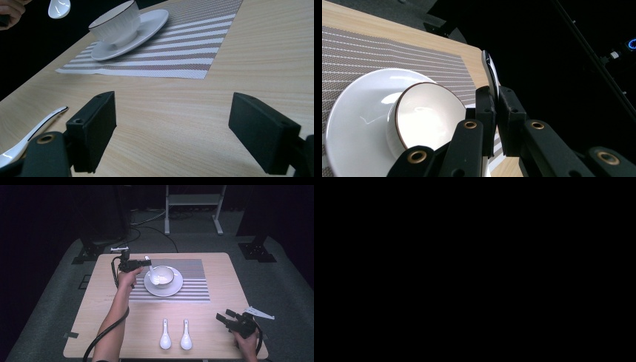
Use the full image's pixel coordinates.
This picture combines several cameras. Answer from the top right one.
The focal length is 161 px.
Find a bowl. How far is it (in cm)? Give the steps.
Position in the image: (426, 113)
Opposite edges: (386, 125), (464, 107)
Size in pixels = √((464 − 386)² + (125 − 107)²) = 80 px
Real size ≈ 11.0 cm
Distance from the camera = focal length × real size ÷ size in pixels = 161 × 11.0 ÷ 80 = 22.1 cm
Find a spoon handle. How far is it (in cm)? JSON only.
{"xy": [490, 74], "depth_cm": 9.5}
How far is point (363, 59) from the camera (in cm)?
24.0
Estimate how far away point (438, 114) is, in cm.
24.8
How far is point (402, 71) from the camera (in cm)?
26.2
